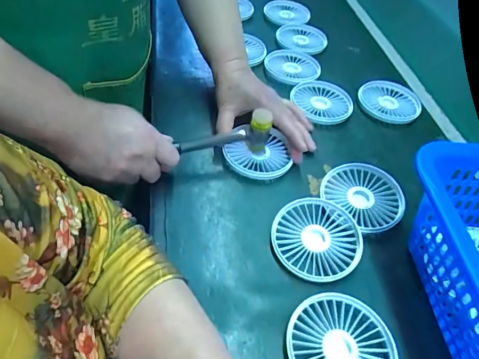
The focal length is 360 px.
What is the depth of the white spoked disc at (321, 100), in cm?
54.6
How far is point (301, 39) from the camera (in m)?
0.674
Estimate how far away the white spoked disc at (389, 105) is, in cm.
56.0
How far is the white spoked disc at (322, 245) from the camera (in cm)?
38.1
